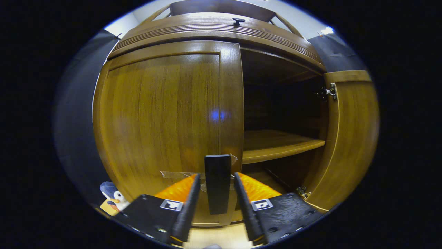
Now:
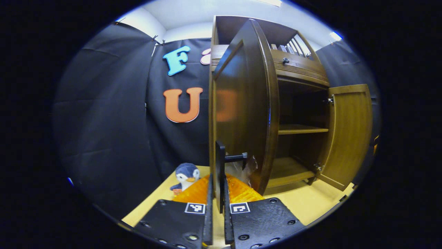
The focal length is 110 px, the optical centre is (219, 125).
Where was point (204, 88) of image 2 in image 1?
hidden
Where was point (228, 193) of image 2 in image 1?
on the gripper
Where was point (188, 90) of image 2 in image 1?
hidden
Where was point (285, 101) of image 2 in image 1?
[256, 97]
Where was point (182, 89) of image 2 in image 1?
hidden
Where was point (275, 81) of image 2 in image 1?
moved
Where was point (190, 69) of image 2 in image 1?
hidden
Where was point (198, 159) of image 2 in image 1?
hidden
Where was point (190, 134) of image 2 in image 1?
hidden
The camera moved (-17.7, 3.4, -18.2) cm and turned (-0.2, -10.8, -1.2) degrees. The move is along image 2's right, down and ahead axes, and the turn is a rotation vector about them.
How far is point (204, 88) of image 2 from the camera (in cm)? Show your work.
In image 1: hidden, so can't triangulate
Depth by eye ≈ 76.2 cm
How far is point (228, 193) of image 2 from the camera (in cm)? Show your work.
In image 1: it moves with the camera, so can't triangulate
Depth by eye ≈ 8.6 cm
